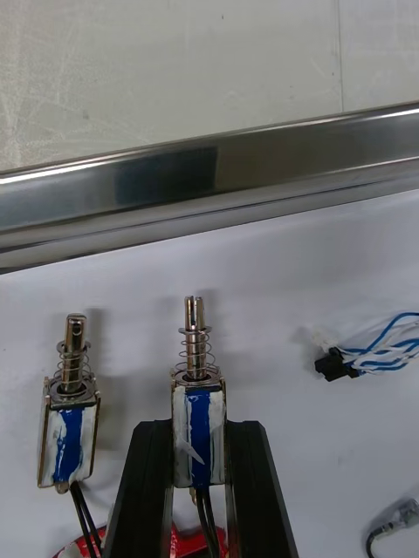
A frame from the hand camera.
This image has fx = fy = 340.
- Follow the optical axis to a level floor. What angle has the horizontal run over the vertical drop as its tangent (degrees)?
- about 17°
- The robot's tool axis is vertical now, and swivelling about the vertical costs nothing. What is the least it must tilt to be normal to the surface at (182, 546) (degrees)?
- about 30°
